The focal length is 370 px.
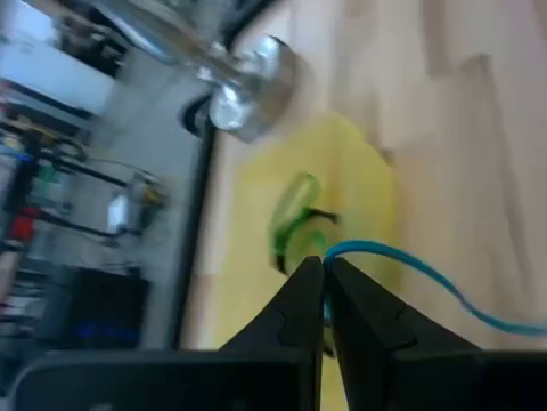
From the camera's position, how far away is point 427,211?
240mm

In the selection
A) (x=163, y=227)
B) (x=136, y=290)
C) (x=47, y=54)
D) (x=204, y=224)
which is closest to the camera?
(x=204, y=224)

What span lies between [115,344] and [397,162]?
2.576 metres

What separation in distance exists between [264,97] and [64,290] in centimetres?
245.8

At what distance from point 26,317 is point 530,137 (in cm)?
324.1

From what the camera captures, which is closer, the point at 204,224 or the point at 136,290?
the point at 204,224

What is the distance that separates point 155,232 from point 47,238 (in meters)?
1.913

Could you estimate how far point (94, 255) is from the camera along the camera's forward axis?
11.583ft

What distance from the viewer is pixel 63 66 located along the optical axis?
4.782m

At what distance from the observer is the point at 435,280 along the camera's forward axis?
22.1 cm

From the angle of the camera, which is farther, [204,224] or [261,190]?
[204,224]

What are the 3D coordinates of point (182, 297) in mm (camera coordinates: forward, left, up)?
(446, 108, -110)

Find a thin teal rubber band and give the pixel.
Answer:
(430, 270)

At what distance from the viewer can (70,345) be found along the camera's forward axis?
2.271 meters

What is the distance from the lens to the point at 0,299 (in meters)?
2.384

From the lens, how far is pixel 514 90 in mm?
220

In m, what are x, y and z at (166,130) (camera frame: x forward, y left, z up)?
(3.481, 0.984, 0.692)

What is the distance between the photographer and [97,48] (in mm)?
5002
